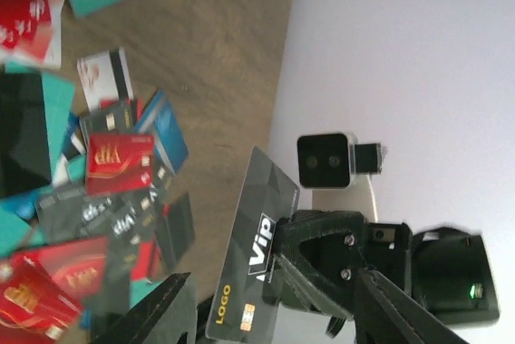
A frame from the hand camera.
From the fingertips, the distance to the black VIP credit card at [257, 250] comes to 74 mm.
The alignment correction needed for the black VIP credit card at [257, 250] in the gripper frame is 9 mm left and 37 mm down.
